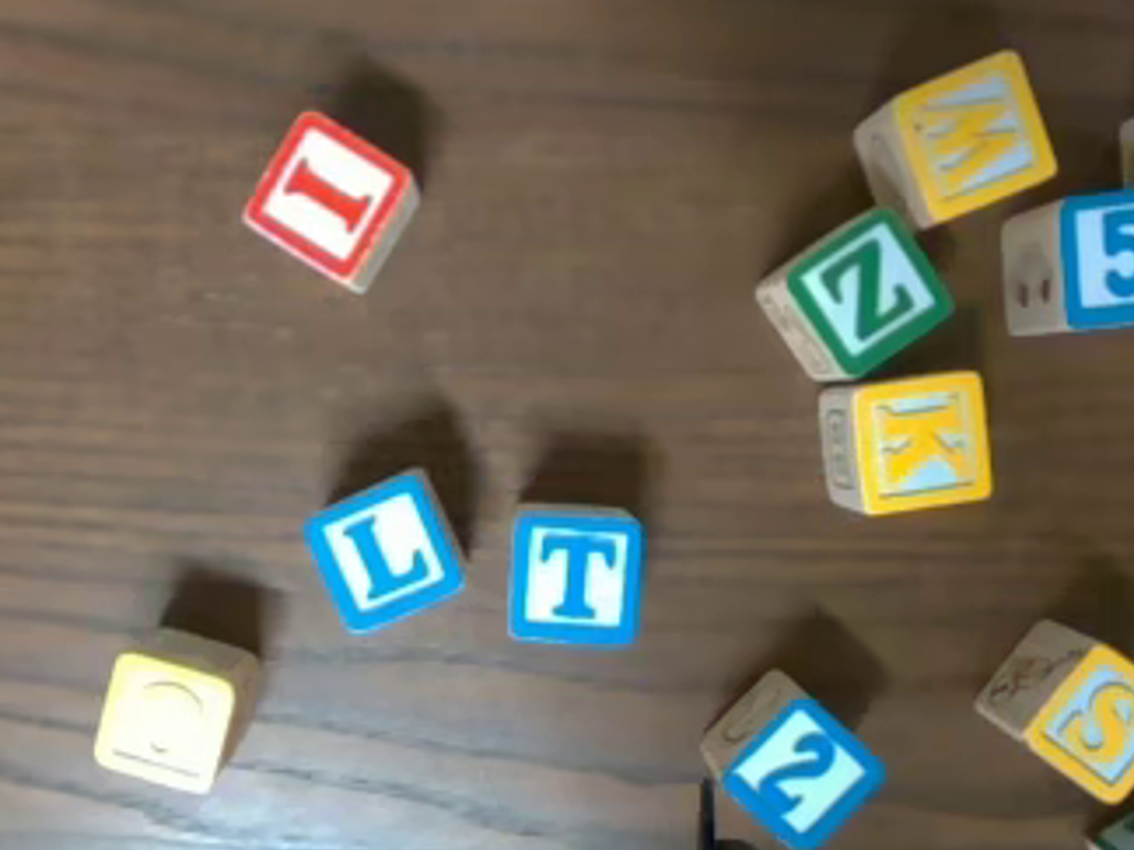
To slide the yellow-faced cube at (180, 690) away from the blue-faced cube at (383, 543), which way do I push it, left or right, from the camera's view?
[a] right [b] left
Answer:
[b]
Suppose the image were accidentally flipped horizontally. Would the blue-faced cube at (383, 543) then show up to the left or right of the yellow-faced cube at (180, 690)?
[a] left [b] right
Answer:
[a]
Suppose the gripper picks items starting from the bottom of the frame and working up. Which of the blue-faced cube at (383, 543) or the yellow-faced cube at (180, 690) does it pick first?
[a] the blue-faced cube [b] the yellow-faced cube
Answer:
[b]
